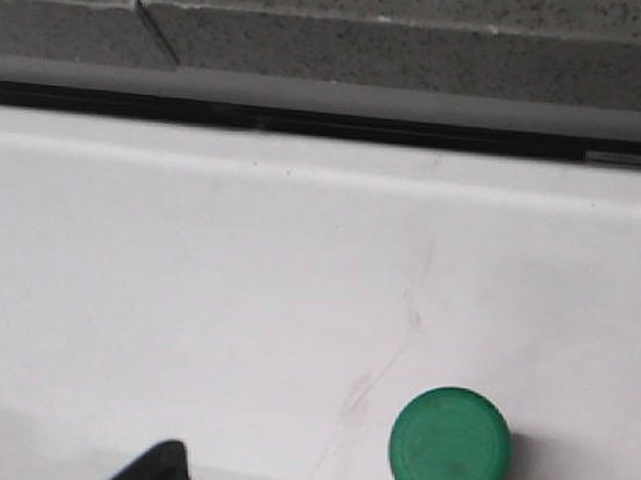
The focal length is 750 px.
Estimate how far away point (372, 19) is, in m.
0.268
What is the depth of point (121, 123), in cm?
38.5
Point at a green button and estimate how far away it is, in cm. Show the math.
Location: (452, 437)
Edge pixels: (389, 451), (510, 451)
Span in the image = 510 - 389 = 121 px
True span ≈ 3.7 cm
Distance from the camera = focal length × true span / span in the image = 750 × 3.7 / 121 = 22.9 cm
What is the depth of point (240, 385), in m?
0.324
